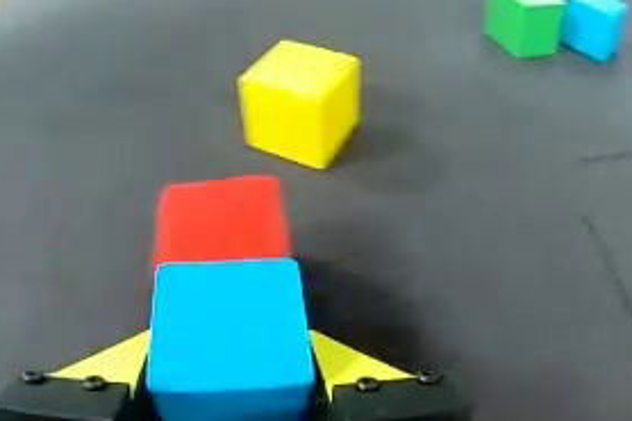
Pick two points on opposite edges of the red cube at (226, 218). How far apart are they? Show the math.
True span ~ 3.0 cm
Opposite edges: (155, 223), (287, 215)
Apparent span = sqrt((287 - 155)**2 + (223 - 215)**2) = 132 px
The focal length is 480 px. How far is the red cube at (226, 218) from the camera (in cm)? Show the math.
Depth = focal length * true span / apparent span = 480 * 3.0 / 132 = 10.9 cm
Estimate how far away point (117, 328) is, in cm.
12.6
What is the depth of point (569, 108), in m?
0.179
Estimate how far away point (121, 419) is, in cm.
6.6
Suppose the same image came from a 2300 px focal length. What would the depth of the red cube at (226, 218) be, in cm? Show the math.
Depth = focal length * true span / apparent span = 2300 * 3.0 / 132 = 52.3 cm
